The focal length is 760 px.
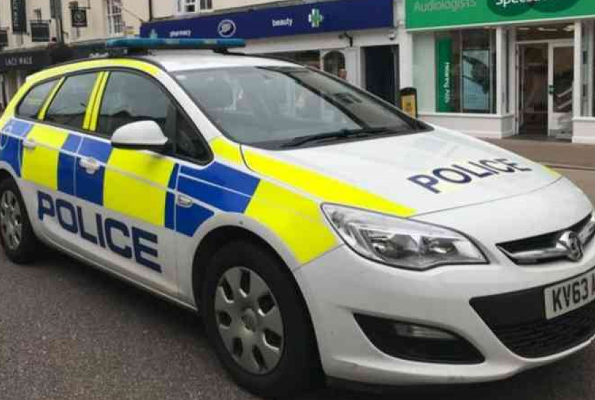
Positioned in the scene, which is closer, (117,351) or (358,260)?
(358,260)

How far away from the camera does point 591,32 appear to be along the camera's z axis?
15.6 metres

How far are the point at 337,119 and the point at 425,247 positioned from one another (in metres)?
1.45

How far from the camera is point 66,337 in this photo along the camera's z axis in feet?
14.3

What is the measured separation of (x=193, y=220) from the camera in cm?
374

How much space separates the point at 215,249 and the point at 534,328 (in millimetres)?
1529

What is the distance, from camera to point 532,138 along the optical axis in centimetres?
1697

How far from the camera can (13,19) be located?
35220 millimetres

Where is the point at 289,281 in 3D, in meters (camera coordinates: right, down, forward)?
(-0.04, 0.35, 3.27)

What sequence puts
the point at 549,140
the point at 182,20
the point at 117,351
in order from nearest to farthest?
the point at 117,351 < the point at 549,140 < the point at 182,20

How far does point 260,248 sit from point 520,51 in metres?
15.4

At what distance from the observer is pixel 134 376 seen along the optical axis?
3.80 m

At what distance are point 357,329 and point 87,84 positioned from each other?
2.88 meters

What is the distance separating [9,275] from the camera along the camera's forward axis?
568 centimetres

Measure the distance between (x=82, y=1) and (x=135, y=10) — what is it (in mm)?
4630

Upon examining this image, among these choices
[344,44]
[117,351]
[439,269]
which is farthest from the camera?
[344,44]

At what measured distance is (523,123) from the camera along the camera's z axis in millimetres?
17869

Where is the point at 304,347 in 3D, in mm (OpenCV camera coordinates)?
(29, 635, 3254)

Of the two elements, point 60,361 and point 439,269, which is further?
point 60,361

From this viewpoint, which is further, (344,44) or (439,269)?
(344,44)

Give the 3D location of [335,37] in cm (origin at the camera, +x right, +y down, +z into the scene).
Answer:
(102, -438, 2045)

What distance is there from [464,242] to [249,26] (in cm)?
2042

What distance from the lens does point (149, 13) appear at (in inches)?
1052
